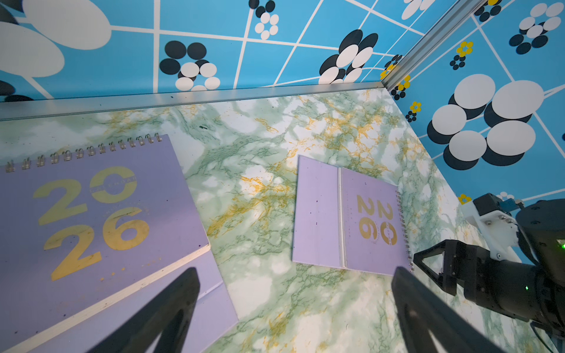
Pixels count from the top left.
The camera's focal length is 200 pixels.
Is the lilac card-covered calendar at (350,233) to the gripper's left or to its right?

Right, I think.

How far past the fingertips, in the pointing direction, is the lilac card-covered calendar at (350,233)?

The lilac card-covered calendar at (350,233) is 171 millimeters ahead.

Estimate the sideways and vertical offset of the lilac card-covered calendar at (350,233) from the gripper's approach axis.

In gripper coordinates, pointing the fingers straight at the lilac card-covered calendar at (350,233) calls for a shift of 93 millimeters right and 142 millimeters down.

